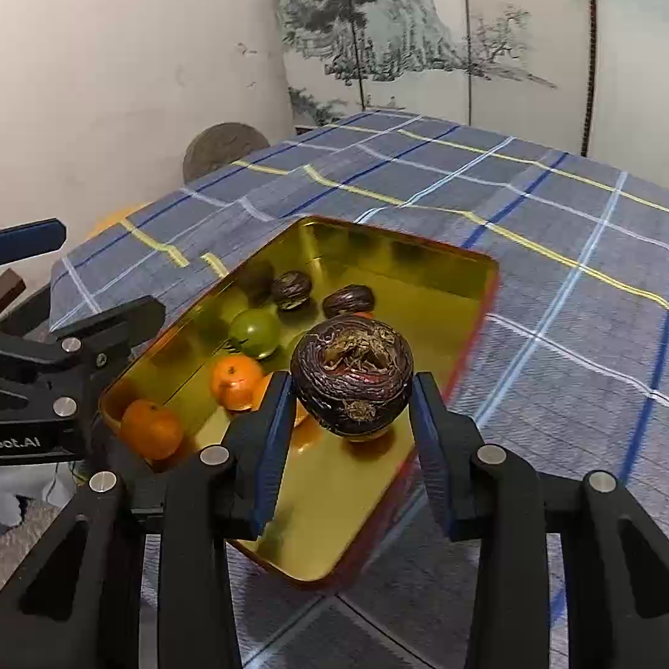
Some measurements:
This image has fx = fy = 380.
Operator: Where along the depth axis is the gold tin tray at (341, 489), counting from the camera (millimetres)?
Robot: ~192 millimetres.
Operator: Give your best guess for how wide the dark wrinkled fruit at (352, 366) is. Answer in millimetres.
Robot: ~38 millimetres.
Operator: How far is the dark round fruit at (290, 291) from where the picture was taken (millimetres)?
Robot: ~299 millimetres.
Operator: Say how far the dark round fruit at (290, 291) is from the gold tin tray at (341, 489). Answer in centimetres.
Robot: ~15.9 centimetres.
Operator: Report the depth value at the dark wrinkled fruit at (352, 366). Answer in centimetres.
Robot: ~11.0 centimetres.
